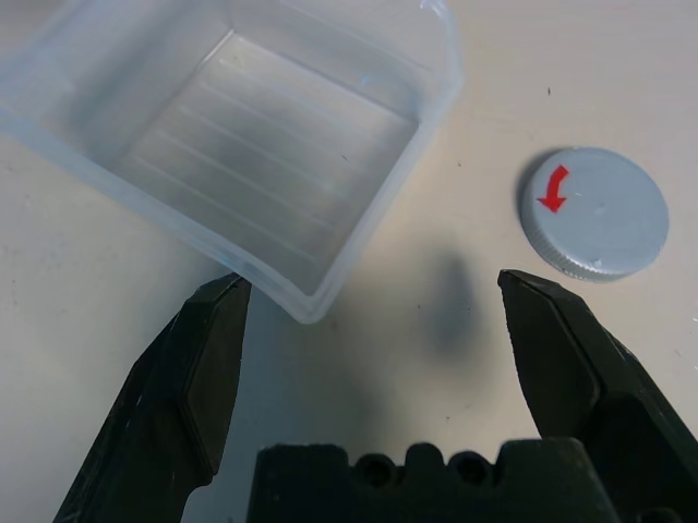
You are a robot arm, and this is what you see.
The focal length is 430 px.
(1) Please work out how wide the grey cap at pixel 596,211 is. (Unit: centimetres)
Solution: I'd say 4.1 centimetres.
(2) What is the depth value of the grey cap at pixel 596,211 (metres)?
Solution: About 0.119 metres from the camera.
